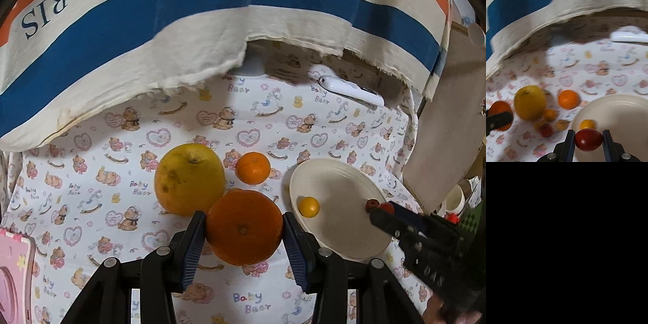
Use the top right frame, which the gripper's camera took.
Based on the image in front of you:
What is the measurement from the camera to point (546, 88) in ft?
1.129

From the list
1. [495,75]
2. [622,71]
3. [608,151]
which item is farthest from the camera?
[495,75]

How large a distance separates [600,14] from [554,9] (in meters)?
0.197

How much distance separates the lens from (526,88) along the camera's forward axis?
299 mm

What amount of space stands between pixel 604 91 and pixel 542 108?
0.159 metres

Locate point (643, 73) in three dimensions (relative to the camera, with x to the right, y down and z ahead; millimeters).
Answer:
(172, -23, 236)

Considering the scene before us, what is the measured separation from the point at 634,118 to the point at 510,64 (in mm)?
357

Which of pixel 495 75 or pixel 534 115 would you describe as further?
pixel 495 75

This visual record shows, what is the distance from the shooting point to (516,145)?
23.4 cm

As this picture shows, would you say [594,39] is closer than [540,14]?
No

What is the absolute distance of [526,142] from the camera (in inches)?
9.40

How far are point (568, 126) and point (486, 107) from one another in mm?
422

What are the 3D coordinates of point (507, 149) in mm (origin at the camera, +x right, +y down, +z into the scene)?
(-151, 151, 227)

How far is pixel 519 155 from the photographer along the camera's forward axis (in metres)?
0.208

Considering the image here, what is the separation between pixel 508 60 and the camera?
0.341 meters

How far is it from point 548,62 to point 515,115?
18.4 cm

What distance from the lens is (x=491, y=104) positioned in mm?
440

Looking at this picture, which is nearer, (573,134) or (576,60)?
(573,134)

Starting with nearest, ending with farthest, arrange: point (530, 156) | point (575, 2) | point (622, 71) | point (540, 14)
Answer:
point (575, 2) < point (530, 156) < point (540, 14) < point (622, 71)

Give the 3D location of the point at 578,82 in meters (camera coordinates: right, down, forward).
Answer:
(0.029, 0.004, 0.304)

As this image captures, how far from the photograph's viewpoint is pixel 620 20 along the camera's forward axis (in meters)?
0.306

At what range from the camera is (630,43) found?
0.218 metres

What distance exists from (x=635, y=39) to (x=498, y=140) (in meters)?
0.404
